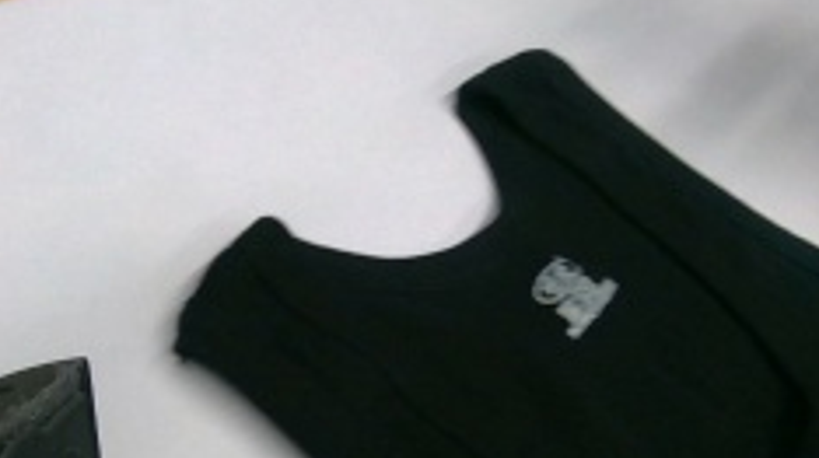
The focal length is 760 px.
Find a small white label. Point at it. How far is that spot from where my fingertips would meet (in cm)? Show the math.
Where the fingertips would meet: pixel (471, 379), depth ≈ 11.2 cm
Small white label: pixel (575, 291), depth ≈ 25.9 cm
Forward = object depth - fingertip depth = 25.9 - 11.2 = 14.7 cm
Right of the fingertips ≈ 5.0 cm
Down from the fingertips ≈ -2.1 cm
Total distance = √(forward² + right² + down²) = √(14.7² + 5.0² + (-2.1)²) = 15.7 cm
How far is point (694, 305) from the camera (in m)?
0.272
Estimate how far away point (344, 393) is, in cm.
21.4
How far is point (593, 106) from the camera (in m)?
0.320
